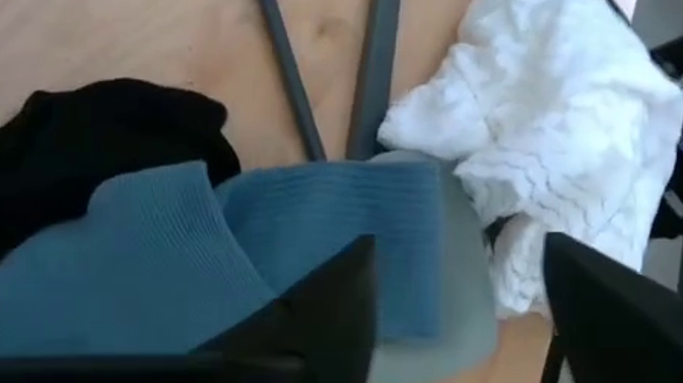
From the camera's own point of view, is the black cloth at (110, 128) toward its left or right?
Left.
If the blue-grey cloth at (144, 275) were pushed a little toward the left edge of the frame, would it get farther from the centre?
Yes.
